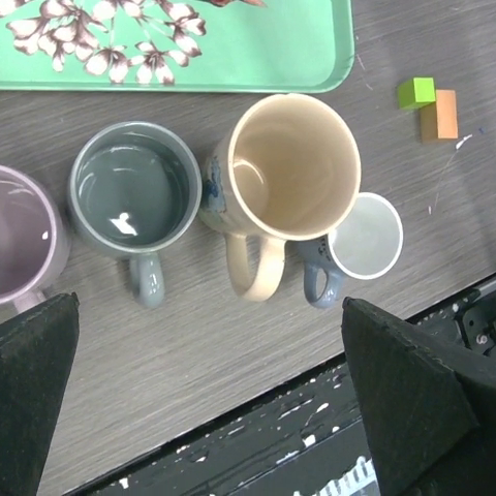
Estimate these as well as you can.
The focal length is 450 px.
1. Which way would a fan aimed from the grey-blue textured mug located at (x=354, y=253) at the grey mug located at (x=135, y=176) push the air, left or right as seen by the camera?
left
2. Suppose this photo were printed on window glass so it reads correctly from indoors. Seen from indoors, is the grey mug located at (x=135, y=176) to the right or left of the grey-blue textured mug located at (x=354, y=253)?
left
